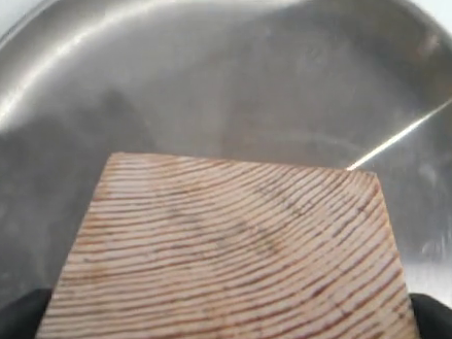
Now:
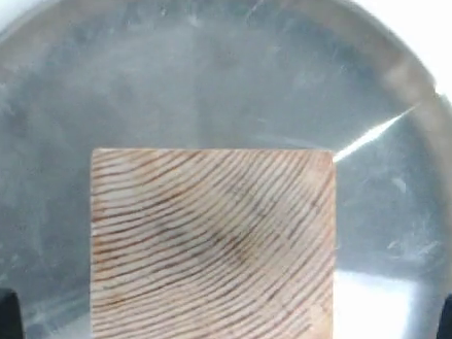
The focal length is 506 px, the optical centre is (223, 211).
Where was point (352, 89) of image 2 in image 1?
[386, 82]
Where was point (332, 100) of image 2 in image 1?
[364, 95]
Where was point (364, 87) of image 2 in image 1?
[399, 79]
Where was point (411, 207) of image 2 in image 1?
[451, 203]
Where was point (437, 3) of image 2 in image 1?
out of view
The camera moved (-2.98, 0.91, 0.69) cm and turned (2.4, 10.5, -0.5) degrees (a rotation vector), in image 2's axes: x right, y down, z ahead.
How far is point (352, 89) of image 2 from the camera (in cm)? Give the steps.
In image 1: (386, 82)
Lens distortion: small
Without the rotation = (386, 82) rotated by (-2.4, -10.5, 0.5) degrees = (288, 110)
Disparity in x = 288 - 352 = -64 px
Pixels from centre = 288 - 223 = 65 px
Depth = (focal length * move right - pixels from centre * move ahead) / disparity = (506 * (-2.98) - 65 * 0.69) / (-64) = (-1507.88 - 44.85) / (-64) = -1552.73 / (-64) = 24.3 cm
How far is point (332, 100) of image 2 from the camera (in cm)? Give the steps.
In image 1: (364, 95)
Lens distortion: small
Without the rotation = (364, 95) rotated by (-2.4, -10.5, 0.5) degrees = (268, 121)
Disparity in x = 268 - 332 = -64 px
Pixels from centre = 268 - 223 = 45 px
Depth = (focal length * move right - pixels from centre * move ahead) / disparity = (506 * (-2.98) - 45 * 0.69) / (-64) = (-1507.88 - 31.05) / (-64) = -1538.93 / (-64) = 24.0 cm
